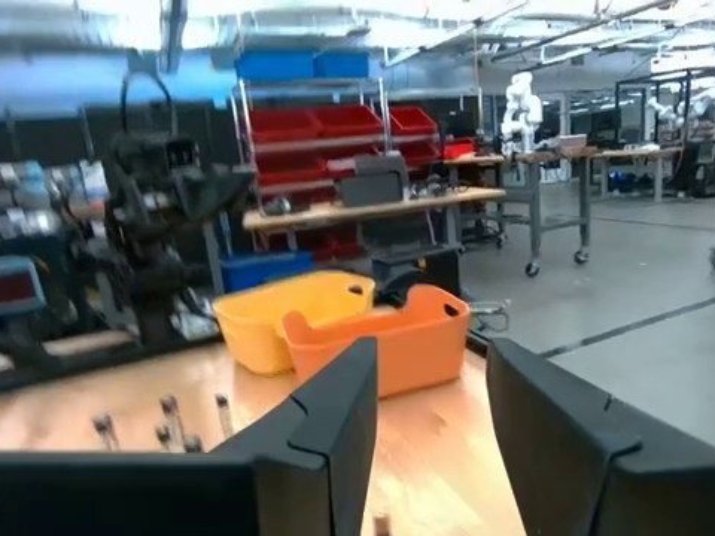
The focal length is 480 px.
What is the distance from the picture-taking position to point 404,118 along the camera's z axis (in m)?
4.576

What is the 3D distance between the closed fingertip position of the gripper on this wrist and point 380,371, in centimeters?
40.6

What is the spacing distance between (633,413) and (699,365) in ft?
8.560

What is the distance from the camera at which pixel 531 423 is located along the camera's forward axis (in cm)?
8.0

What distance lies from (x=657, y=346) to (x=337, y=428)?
2.804 meters

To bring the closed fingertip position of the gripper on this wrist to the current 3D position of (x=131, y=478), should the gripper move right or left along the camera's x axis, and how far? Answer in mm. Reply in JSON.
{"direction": "left", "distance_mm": 35}

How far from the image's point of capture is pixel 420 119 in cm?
461.8

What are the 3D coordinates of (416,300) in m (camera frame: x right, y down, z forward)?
(0.078, 0.042, 0.631)

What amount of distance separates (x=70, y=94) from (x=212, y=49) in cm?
118.0

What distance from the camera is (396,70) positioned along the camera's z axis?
16.536 ft

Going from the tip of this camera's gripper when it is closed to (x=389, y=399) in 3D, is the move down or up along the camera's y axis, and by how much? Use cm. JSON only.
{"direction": "down", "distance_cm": 12.1}

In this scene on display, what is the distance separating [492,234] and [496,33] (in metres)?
2.095

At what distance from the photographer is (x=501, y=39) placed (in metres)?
4.998

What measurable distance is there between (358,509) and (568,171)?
5.967 metres

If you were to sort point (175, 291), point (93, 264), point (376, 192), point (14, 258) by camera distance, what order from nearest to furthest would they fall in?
point (175, 291) < point (93, 264) < point (14, 258) < point (376, 192)

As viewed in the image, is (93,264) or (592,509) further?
(93,264)

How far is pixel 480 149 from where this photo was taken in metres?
4.433

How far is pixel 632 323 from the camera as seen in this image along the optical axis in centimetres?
266.8

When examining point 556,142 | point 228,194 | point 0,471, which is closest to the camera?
point 0,471

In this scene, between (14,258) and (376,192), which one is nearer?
(14,258)

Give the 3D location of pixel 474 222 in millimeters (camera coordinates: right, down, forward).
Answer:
(1174, -454, 4785)

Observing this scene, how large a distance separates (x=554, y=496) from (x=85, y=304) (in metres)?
3.007

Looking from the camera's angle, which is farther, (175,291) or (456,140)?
(456,140)

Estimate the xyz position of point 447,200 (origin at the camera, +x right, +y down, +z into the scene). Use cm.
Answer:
(59.4, -44.3, 314.5)

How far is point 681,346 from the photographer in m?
2.342

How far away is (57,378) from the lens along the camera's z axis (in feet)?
2.218

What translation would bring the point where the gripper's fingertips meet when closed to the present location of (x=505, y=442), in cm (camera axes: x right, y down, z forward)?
(1.1, 1.5, -1.6)
